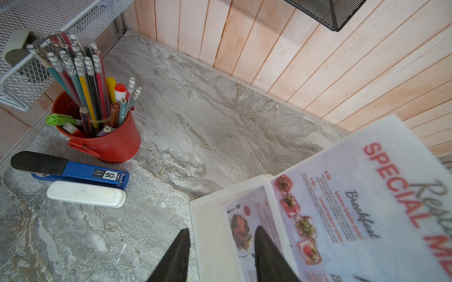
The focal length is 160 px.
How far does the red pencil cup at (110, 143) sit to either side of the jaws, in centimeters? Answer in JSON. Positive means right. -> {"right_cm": -17.4}
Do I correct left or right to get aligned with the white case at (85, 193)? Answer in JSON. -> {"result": "left"}
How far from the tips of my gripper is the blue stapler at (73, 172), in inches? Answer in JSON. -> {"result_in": 11.4}
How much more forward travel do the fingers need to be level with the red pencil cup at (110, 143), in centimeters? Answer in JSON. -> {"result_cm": 15.9}
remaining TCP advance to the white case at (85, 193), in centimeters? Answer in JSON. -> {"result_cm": 13.3}
